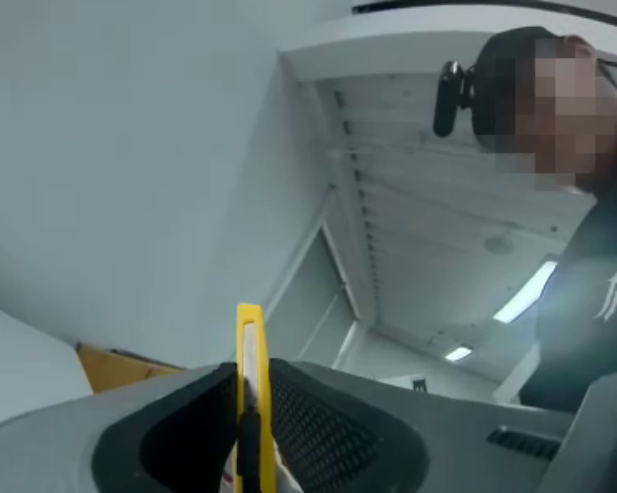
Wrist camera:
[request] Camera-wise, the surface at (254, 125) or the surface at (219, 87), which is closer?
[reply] the surface at (219, 87)
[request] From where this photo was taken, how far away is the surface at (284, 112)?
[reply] about 1.42 meters
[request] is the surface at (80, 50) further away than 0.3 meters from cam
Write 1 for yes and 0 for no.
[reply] 1
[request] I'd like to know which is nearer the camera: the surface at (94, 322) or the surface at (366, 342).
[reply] the surface at (94, 322)
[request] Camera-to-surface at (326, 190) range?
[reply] about 2.14 meters
